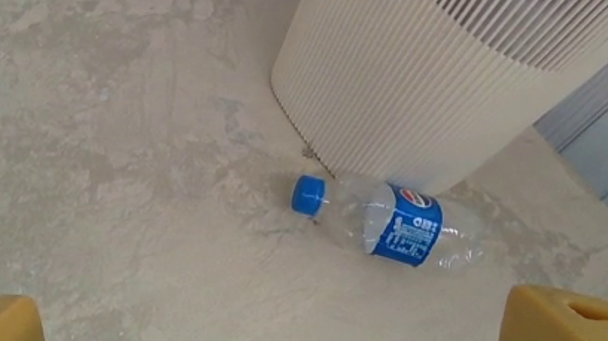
The scene depth at the colourful label is 0.454 meters.
For the fingers to line up with the colourful label, the hand should shift 0.114 meters to the right.
